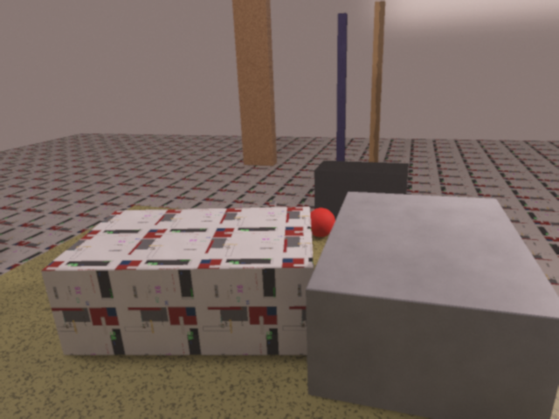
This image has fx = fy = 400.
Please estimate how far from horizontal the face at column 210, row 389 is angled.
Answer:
0°
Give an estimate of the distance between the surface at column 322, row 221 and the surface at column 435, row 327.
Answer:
32 centimetres
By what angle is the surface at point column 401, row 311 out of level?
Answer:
90°
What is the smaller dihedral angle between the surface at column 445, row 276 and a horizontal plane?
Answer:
0°
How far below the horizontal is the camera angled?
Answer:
20°
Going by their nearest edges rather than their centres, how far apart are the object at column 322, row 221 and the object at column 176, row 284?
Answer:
10 centimetres
